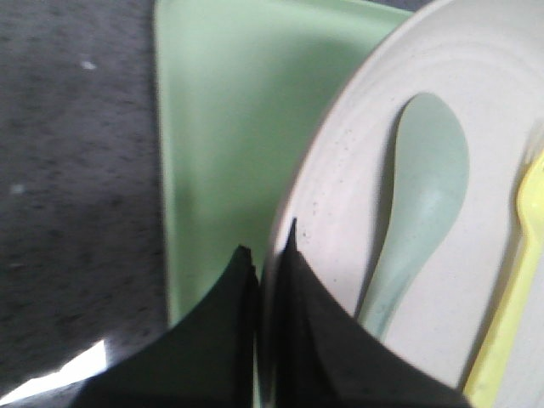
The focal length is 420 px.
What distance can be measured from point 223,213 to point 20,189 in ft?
0.289

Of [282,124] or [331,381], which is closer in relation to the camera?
[331,381]

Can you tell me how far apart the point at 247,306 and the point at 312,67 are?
19.0cm

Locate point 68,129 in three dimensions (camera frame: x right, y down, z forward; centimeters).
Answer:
(-8.7, -2.4, 17.9)

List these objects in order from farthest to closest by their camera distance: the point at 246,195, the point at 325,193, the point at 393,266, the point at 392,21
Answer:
the point at 392,21 > the point at 246,195 > the point at 393,266 > the point at 325,193

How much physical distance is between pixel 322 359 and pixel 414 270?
0.414ft

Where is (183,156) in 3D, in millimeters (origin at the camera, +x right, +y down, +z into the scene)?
(-43, -14, 200)

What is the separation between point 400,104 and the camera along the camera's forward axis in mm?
168

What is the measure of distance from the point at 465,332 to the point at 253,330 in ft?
0.461

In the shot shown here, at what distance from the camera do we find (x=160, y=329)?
0.187 metres

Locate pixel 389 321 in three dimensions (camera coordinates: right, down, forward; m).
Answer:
(0.050, 0.058, 0.178)

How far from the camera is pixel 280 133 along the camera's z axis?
237mm

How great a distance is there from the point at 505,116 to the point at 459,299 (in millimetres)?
88

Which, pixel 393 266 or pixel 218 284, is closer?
pixel 218 284

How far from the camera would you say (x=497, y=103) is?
0.192 metres

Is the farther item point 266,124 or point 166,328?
point 266,124

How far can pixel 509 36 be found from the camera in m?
0.177

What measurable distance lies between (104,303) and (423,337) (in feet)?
0.462

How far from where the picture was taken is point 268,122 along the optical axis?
23.4 cm

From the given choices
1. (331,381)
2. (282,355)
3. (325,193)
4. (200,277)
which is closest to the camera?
(331,381)

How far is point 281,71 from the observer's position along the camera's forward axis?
244mm

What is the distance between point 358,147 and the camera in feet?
0.519

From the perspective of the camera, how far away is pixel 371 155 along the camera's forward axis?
0.164 meters
